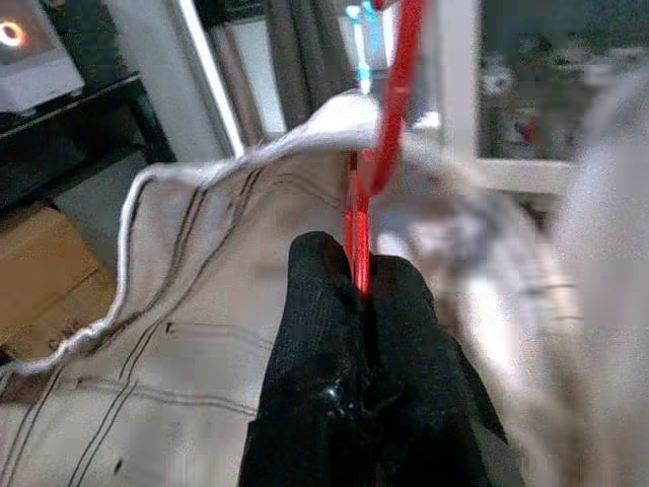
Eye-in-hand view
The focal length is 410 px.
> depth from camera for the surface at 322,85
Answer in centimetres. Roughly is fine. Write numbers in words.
one hundred seven centimetres
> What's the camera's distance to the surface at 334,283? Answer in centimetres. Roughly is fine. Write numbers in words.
seven centimetres
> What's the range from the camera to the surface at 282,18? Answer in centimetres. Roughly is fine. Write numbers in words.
one hundred two centimetres
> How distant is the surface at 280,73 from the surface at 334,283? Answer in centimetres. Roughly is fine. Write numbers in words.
one hundred thirteen centimetres
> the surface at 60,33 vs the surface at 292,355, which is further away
the surface at 60,33
